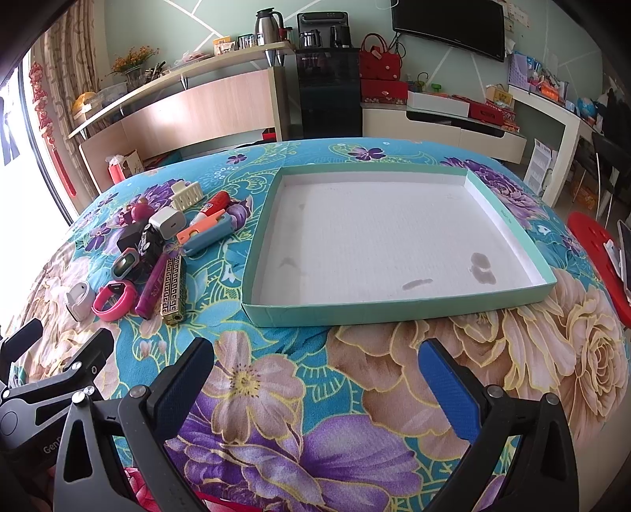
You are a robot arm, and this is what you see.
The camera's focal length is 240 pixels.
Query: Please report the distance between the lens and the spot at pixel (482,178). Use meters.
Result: Somewhere near 0.327 m.
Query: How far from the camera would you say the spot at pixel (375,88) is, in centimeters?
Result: 111.7 cm, roughly.
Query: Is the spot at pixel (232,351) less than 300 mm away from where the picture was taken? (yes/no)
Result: yes
